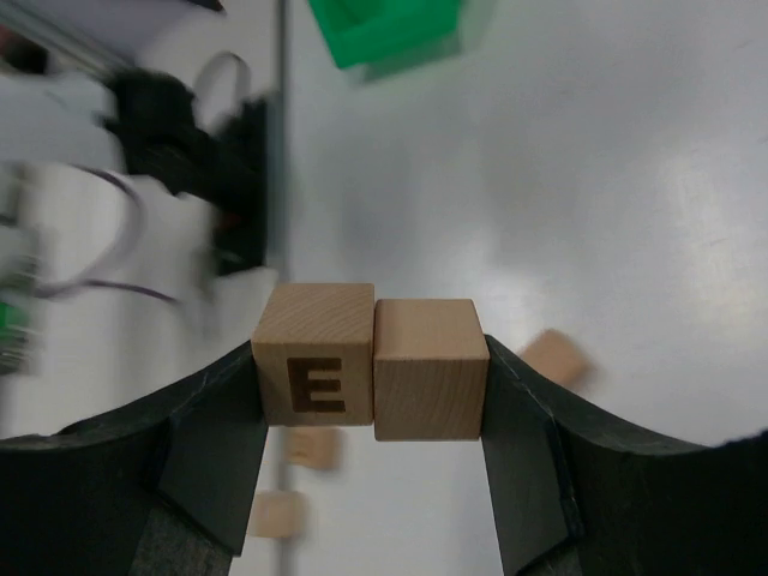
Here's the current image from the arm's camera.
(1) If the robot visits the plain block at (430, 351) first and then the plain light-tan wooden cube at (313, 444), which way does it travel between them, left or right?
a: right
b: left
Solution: b: left
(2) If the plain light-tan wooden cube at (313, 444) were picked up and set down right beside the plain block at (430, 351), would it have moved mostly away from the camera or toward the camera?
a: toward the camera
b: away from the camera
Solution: a: toward the camera
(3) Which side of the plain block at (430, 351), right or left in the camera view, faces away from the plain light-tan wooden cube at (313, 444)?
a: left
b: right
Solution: b: right
